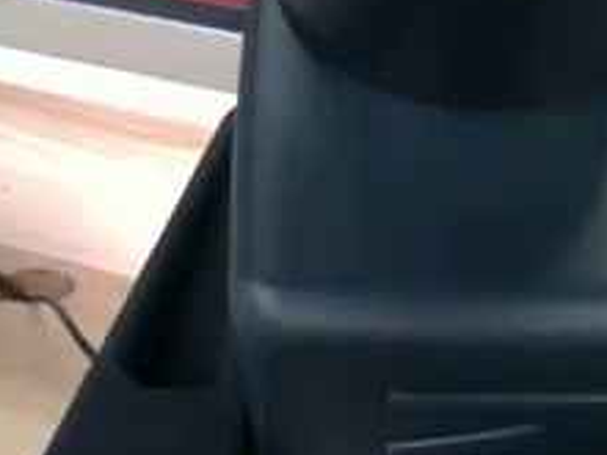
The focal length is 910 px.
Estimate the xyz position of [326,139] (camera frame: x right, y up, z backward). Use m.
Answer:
(0.002, 0.007, -0.067)

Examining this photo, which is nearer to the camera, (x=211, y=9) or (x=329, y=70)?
(x=329, y=70)

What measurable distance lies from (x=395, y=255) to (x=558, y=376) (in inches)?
0.56

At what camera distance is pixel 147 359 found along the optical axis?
86mm

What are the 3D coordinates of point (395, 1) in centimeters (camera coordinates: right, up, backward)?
(0.7, 1.6, -6.2)

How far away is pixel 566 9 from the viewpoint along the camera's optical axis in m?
0.060

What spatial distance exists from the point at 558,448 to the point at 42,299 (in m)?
0.524

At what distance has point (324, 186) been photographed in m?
0.065

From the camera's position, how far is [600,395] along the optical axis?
0.212ft

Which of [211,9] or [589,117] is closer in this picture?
[589,117]

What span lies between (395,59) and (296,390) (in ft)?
0.082

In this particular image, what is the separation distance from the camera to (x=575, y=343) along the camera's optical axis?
0.060 metres

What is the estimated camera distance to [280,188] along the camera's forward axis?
6.6cm

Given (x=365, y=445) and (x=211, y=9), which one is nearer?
(x=365, y=445)

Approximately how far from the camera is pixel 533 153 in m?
0.066

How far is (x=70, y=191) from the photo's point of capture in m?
0.566

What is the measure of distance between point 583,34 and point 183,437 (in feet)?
0.150

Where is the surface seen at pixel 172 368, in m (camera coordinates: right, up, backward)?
(-0.012, -0.013, -0.086)

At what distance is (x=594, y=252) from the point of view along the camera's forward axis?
61 millimetres
